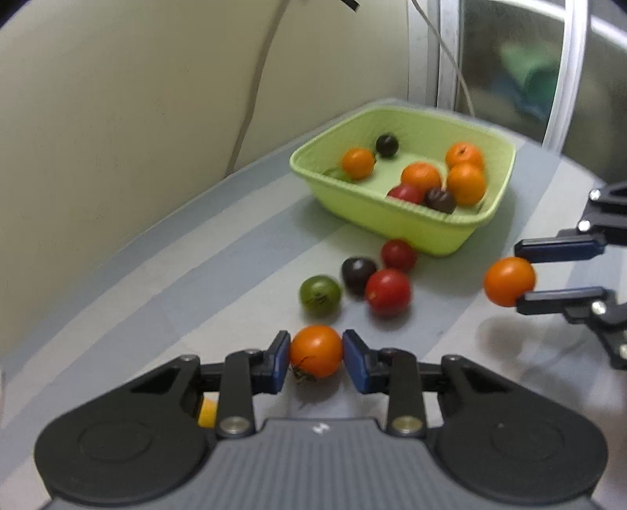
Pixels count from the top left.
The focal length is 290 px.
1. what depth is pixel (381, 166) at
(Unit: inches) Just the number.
12.2
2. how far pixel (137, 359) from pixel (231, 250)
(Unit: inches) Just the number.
5.1
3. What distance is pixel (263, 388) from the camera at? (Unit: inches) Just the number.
4.2
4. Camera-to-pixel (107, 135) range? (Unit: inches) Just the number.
9.0
